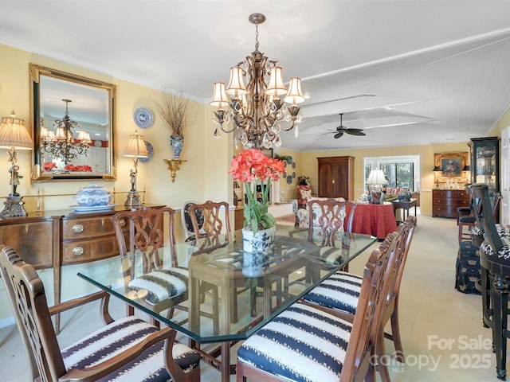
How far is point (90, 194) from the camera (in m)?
2.480
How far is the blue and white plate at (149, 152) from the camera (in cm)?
329.9
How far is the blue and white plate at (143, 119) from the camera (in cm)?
325.4
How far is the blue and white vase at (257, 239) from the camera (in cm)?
191.6
